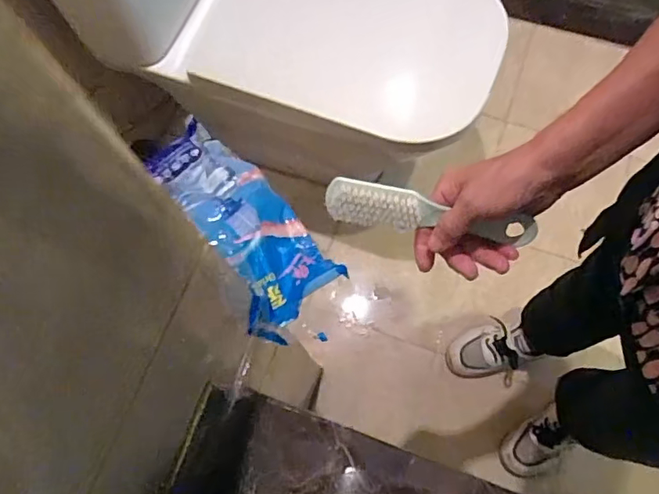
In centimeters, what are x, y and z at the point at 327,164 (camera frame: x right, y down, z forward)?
(-0.6, -23.3, 145.1)

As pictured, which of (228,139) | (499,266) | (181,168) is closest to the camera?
(499,266)

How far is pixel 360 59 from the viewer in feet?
4.311

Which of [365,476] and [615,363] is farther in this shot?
[615,363]

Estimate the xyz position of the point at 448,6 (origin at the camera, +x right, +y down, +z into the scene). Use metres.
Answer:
(0.288, -0.580, 1.240)

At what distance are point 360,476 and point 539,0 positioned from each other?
142.9 cm

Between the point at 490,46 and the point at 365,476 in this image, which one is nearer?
the point at 365,476

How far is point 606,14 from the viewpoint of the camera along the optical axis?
1456 mm

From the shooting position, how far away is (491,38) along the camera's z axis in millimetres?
1374

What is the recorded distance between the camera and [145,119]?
3.836 feet

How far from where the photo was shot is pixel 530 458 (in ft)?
3.390

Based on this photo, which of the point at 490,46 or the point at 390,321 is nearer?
the point at 390,321

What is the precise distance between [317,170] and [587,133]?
1.129 m

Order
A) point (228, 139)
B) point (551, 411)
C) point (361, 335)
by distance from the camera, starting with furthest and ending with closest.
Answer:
point (228, 139)
point (361, 335)
point (551, 411)

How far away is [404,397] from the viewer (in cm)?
114.6

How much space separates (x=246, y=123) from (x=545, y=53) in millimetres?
887

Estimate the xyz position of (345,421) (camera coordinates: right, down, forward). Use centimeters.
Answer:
(3.5, 38.6, 113.7)

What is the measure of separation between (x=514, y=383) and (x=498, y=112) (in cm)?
77.7

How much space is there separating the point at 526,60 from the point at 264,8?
0.791 metres

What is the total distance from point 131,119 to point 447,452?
39.54 inches

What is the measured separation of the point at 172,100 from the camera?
1152 mm

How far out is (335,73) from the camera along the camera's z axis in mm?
1339

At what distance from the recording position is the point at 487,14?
4.280 feet
